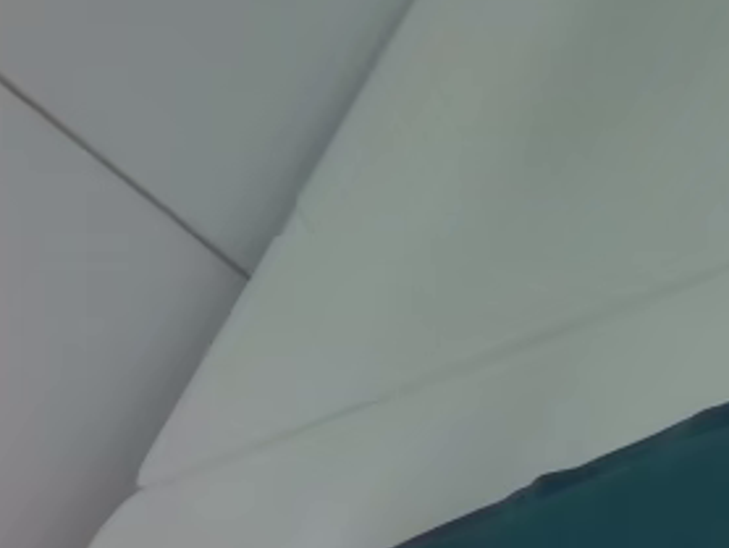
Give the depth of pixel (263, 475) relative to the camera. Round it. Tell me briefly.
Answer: Looking through the camera, pixel (263, 475) is about 83 cm away.
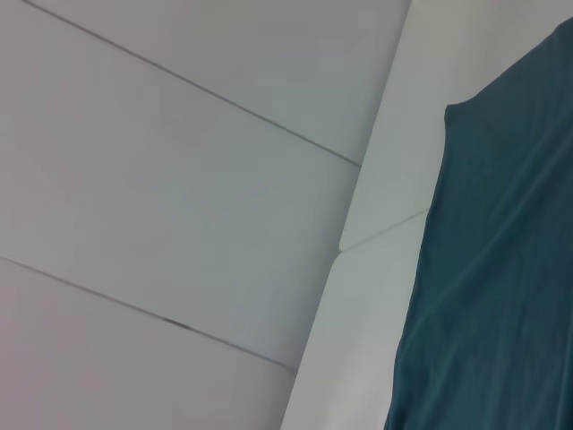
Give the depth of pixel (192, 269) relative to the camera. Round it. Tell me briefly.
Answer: Looking through the camera, pixel (192, 269) is about 92 cm away.
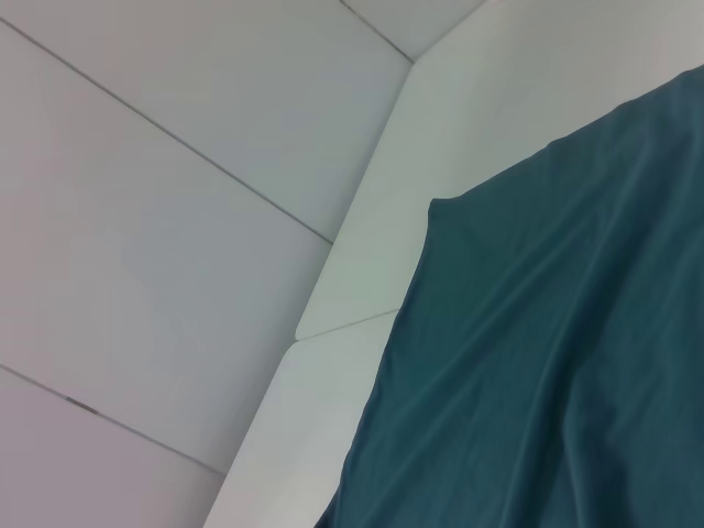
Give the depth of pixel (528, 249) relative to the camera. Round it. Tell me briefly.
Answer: Looking through the camera, pixel (528, 249) is about 59 cm away.
